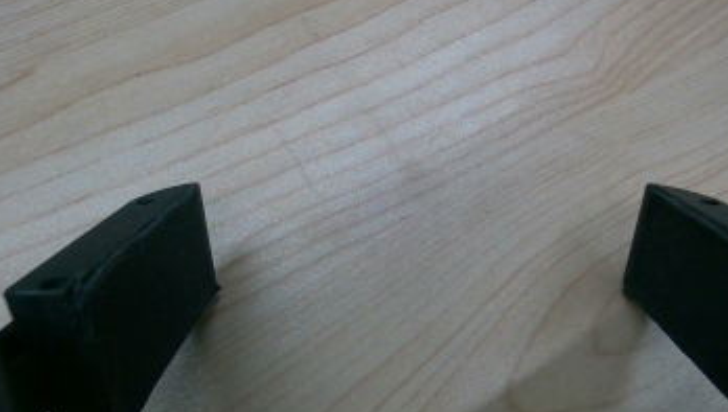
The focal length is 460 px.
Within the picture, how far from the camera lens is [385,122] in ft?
0.37

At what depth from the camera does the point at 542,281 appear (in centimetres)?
9.5

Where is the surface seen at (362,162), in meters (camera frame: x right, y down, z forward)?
(0.000, -0.010, 0.109)

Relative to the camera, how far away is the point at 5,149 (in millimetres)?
115

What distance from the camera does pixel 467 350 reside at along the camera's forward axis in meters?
0.09

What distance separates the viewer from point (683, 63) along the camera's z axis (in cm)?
11.8

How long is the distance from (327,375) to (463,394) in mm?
27

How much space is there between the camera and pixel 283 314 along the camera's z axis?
96 mm

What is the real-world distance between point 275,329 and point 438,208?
0.146 ft

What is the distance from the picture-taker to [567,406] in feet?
0.28

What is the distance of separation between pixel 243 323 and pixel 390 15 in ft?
0.29

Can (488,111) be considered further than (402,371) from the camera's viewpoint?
Yes

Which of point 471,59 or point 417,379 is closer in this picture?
point 417,379

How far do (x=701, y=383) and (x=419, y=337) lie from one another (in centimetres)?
5.7

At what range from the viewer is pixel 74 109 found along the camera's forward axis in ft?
0.39

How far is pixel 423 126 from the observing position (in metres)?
0.11

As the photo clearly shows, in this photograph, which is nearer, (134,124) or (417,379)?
(417,379)

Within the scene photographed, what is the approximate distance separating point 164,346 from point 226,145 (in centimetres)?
5.3

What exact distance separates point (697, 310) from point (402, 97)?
7.9 cm

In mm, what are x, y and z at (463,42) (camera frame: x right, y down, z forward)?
(27, -44, 123)

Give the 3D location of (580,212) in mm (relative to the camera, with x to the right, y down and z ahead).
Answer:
(50, 1, 102)
